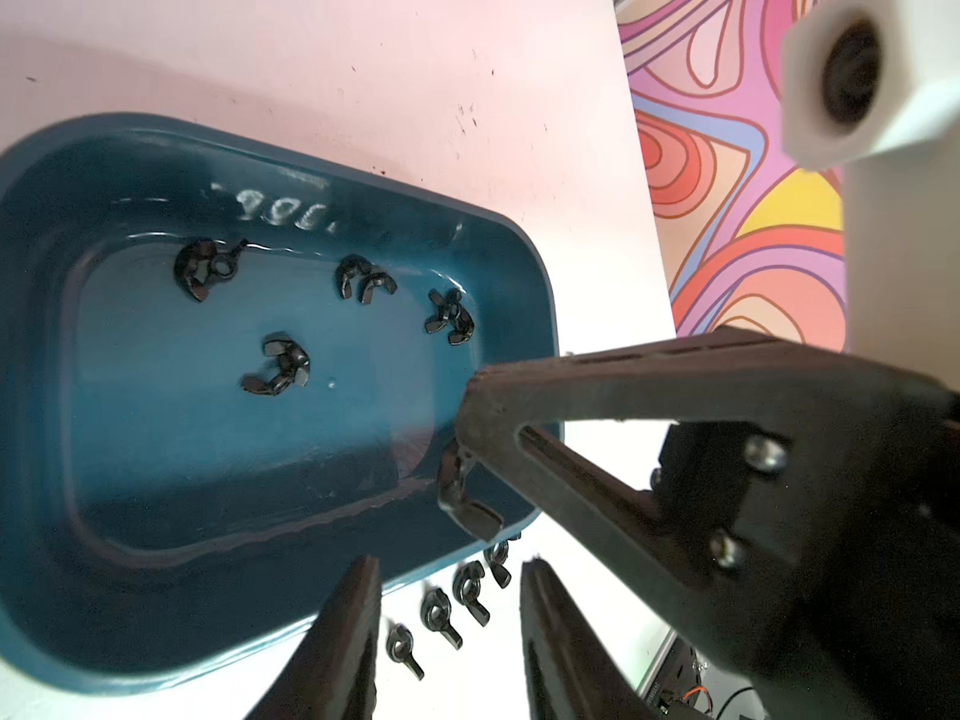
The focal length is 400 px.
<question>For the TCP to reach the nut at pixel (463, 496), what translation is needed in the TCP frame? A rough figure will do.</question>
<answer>Right 4 millimeters, up 3 millimeters, forward 22 millimeters.</answer>
